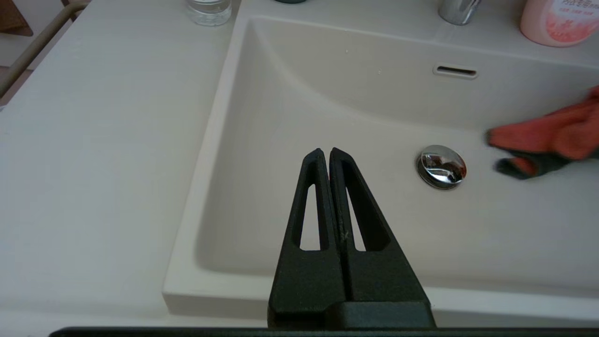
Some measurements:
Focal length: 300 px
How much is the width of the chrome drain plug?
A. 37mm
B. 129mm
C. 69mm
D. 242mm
C
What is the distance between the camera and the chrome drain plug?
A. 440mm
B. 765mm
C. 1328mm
A
